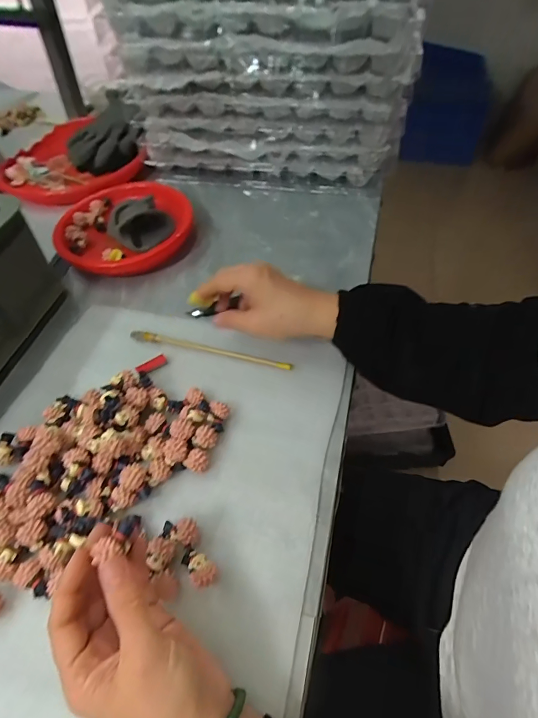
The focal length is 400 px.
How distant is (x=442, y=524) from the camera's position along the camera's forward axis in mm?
484

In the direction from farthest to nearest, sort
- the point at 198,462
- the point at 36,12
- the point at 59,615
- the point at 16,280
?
the point at 36,12 > the point at 16,280 > the point at 198,462 > the point at 59,615

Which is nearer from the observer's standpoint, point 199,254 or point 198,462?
point 198,462

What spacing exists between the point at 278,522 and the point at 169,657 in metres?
0.131

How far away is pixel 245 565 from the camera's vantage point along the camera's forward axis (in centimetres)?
30.5

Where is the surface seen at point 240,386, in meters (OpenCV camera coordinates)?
(-0.029, 0.028, 0.401)

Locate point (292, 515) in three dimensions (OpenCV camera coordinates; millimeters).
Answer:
(20, 129, 327)

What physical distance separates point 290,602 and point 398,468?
92.1 cm

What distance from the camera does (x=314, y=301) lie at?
0.357 meters

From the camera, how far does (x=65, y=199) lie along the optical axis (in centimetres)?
63.3

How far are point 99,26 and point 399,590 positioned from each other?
809 millimetres

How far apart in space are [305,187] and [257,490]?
479mm

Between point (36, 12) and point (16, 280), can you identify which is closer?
point (16, 280)

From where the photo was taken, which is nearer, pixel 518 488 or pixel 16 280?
pixel 518 488

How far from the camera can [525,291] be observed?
1.736 meters

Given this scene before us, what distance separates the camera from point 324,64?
511 mm

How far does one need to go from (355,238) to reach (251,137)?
220 millimetres

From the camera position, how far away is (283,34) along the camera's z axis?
0.493m

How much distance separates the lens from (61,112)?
0.815 m

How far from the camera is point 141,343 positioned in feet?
1.454

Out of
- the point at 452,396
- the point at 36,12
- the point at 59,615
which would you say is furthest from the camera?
the point at 36,12

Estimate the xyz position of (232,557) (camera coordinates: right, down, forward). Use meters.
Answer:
(-0.028, 0.154, 0.308)

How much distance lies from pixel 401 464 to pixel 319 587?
90.1 cm
